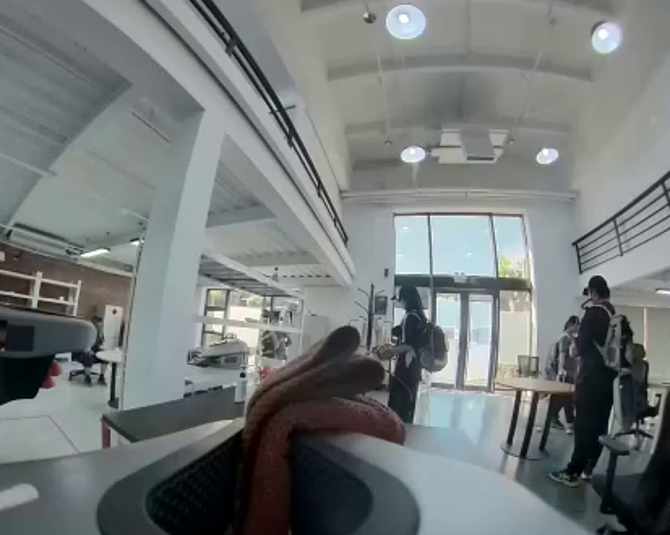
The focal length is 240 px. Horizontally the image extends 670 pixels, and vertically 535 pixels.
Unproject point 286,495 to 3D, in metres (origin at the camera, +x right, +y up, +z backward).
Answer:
(-0.014, -0.091, -0.072)

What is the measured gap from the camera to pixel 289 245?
432.4 cm

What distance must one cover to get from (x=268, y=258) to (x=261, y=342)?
80.53 inches

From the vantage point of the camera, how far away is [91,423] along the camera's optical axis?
150.9 cm

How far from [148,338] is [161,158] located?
6.429 ft

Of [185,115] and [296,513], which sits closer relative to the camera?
[296,513]

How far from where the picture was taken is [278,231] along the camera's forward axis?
370.2 cm

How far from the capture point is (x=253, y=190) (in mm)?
2169

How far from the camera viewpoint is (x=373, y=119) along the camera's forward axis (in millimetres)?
4941

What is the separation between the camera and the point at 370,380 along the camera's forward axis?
0.094 meters

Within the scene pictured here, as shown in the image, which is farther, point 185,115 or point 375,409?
point 185,115

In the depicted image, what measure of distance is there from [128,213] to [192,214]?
9.035 feet

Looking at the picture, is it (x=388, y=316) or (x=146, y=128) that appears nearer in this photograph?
(x=146, y=128)

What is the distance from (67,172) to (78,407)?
3.013 metres

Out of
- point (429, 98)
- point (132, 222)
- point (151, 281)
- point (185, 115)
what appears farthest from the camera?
point (429, 98)

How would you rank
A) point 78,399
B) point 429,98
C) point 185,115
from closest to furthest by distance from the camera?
1. point 185,115
2. point 78,399
3. point 429,98

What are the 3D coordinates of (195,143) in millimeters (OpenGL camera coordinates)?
(-710, 702, -1126)

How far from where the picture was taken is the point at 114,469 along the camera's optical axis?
0.114 ft

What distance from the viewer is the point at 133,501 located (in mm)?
28

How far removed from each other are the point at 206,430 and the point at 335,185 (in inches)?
240.72

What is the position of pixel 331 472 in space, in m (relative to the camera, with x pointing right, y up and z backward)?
(0.003, -0.066, -0.064)

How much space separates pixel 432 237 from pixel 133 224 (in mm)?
6302

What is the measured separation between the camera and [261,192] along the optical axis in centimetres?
218.9
